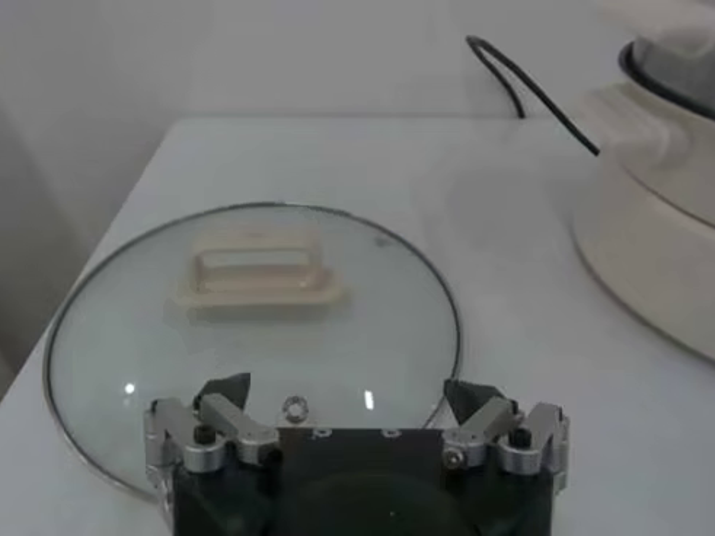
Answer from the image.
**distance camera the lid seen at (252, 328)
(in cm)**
33

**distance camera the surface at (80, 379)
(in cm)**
28

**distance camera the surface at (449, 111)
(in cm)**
64

